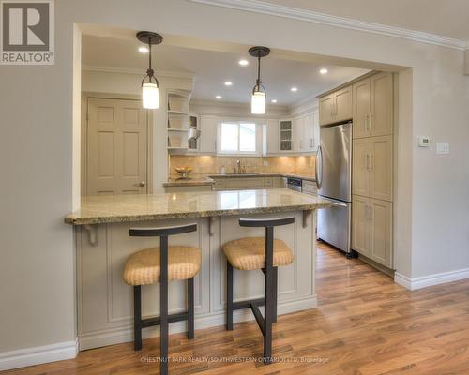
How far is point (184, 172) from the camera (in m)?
4.779
